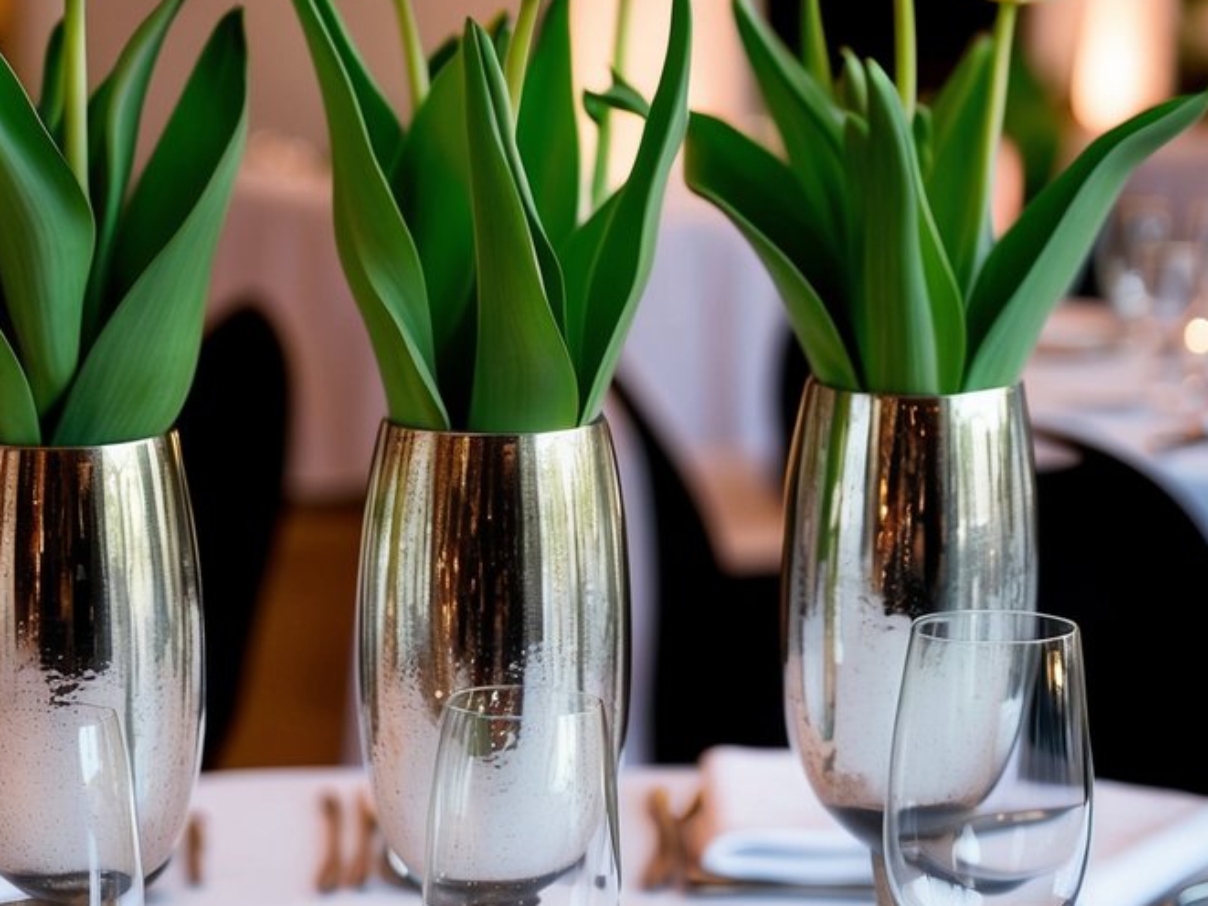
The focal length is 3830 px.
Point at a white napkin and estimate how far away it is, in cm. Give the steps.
Pixel: (775, 824)
Edge pixels: (700, 758), (858, 883)
Span in the image = sqrt((858 - 700)**2 + (883 - 758)**2) = 201 px
Actual span ~ 8.1 cm
Distance = focal length * actual span / span in the image = 3830 * 8.1 / 201 = 154.3 cm
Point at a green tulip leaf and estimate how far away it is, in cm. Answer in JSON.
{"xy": [362, 183], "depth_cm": 123.6}
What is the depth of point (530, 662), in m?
1.226
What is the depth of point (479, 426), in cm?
122.9
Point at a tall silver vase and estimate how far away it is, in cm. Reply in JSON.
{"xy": [116, 645], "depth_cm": 119.6}
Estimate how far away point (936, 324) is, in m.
1.299
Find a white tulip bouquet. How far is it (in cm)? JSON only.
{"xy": [53, 167], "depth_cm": 120.5}
